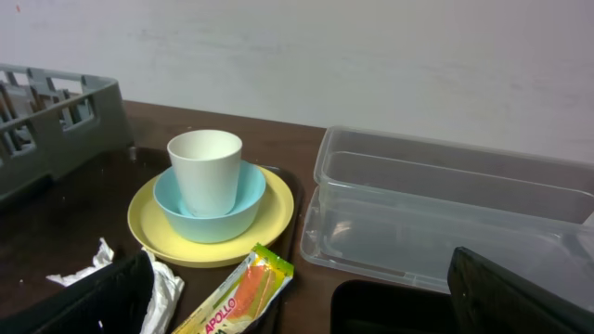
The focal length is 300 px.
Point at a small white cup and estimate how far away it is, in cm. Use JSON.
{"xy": [205, 149], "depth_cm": 34.5}
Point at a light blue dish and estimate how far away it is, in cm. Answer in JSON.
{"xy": [209, 230], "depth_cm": 30.1}
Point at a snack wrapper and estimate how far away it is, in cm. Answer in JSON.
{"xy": [232, 309], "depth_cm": 24.3}
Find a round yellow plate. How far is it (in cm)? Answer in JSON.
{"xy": [187, 253], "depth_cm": 30.1}
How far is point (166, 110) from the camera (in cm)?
62.6
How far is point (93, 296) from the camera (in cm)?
7.2
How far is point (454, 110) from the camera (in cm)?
54.6
